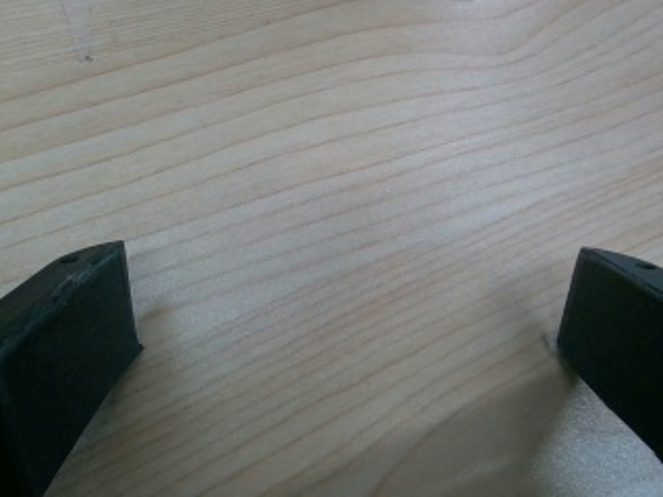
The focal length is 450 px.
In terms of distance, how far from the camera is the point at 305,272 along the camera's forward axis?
10.7 centimetres

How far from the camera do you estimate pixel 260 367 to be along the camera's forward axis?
0.097 meters

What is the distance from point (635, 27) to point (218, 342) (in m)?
0.159

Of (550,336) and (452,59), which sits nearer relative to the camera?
(550,336)

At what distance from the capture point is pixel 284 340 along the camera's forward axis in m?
0.100

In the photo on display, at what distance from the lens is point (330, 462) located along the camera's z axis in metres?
0.091

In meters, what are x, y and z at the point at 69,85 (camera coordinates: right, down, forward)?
(-0.077, -0.047, 0.126)

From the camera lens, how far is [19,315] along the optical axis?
58 millimetres

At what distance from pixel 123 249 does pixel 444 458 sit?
7.6 centimetres

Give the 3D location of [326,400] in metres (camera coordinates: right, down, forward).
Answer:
(-0.001, 0.032, 0.096)

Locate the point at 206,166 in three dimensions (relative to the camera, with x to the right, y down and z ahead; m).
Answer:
(-0.033, -0.022, 0.118)

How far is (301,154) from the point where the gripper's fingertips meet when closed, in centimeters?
3.5

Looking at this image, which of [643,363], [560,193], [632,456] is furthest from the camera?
[560,193]

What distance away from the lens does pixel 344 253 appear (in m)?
0.110

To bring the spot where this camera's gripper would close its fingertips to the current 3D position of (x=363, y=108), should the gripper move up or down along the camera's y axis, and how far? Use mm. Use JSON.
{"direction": "up", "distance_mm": 47}

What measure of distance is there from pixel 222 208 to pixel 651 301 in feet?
0.291

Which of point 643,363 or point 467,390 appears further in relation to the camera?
point 467,390

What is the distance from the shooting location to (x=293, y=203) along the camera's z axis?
0.114 m

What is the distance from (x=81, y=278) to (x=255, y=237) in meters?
0.047

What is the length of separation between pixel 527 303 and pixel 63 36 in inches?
6.03

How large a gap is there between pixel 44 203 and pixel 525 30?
0.150 metres

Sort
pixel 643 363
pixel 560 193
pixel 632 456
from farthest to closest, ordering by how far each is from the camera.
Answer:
pixel 560 193, pixel 632 456, pixel 643 363

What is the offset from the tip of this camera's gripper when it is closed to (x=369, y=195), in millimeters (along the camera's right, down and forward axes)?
(7, -21, 3)

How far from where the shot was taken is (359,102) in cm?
12.9

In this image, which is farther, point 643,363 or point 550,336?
point 550,336

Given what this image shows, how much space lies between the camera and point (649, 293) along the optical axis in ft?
0.235

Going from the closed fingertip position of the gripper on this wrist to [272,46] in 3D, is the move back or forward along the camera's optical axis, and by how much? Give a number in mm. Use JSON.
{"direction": "forward", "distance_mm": 23}
